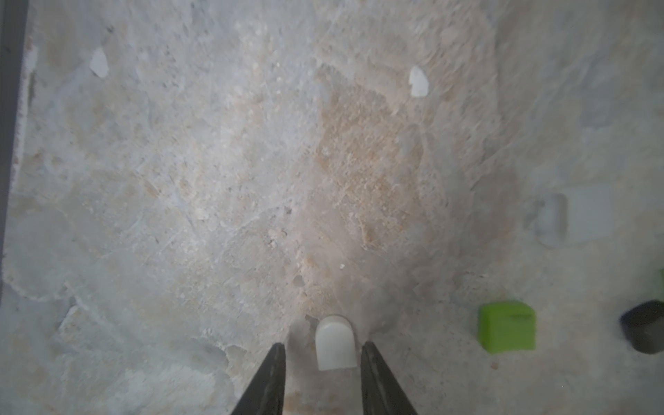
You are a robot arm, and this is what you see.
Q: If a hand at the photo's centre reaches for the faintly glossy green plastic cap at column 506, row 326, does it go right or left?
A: right
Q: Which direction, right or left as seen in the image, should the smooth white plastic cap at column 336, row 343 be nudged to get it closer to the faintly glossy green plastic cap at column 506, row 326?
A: right
